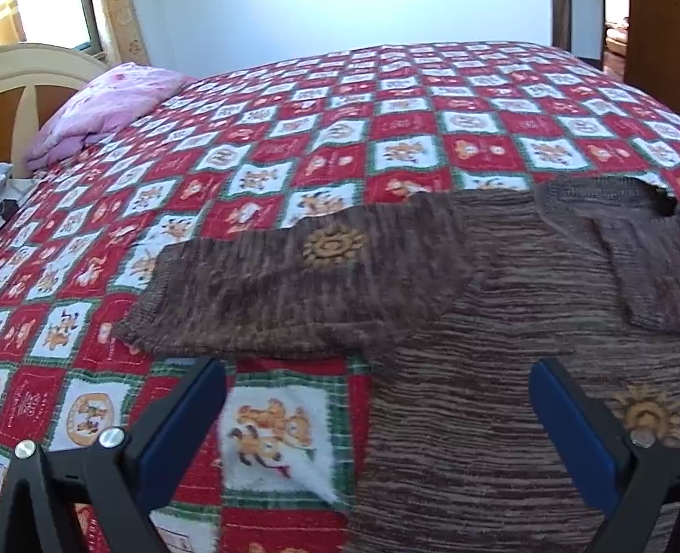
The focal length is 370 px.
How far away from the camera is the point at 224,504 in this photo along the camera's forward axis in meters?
0.170

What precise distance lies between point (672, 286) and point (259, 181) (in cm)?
46.7

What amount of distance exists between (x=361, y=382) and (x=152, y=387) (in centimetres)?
16.0

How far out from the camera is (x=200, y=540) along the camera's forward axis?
0.502 feet

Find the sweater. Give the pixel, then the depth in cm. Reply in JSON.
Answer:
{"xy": [505, 327], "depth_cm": 21.4}

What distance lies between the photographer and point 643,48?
1.508m

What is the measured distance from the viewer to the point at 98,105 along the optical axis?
35.54 inches

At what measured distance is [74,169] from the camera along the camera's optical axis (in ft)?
2.472

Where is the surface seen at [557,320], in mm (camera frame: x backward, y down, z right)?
(-208, 31, 143)

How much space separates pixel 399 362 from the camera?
211 millimetres

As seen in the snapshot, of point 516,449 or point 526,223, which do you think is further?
point 526,223

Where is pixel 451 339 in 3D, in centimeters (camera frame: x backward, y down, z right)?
(-21.5, 4.0, 6.8)

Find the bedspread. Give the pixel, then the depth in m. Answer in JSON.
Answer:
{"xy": [386, 137], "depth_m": 0.463}

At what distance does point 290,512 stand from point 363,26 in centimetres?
229.7

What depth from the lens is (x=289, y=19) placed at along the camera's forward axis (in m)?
1.792

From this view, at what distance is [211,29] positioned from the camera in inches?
72.14

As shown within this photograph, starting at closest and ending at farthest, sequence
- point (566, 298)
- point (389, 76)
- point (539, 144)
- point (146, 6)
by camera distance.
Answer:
point (566, 298) → point (539, 144) → point (389, 76) → point (146, 6)

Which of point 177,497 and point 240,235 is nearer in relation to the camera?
point 177,497

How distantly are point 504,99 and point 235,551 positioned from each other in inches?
27.41
